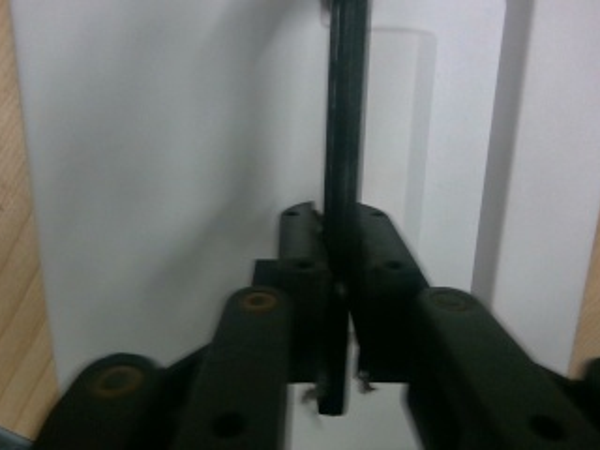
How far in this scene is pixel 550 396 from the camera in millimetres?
53

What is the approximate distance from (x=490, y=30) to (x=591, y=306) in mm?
122

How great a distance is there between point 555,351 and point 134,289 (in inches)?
5.64

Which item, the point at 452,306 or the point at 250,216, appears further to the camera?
the point at 250,216

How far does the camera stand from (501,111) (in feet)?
0.40

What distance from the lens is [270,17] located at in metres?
0.12

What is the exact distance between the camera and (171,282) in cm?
12.8

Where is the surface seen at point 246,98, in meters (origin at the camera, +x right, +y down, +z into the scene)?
(-0.016, -0.037, 0.120)

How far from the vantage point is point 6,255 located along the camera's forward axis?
0.15 meters

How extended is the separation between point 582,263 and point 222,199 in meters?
0.12

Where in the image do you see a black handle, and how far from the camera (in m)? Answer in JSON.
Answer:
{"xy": [345, 120], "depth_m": 0.085}

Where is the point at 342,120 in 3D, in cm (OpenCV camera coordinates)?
(0.9, -2.2, 8.5)

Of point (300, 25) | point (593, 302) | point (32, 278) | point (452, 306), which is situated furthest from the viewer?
point (593, 302)

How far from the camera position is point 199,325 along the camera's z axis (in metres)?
0.13

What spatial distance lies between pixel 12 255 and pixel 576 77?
0.20 m

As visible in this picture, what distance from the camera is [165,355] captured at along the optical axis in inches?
5.20

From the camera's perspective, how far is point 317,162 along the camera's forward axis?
0.11 m

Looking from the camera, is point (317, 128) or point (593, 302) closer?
point (317, 128)
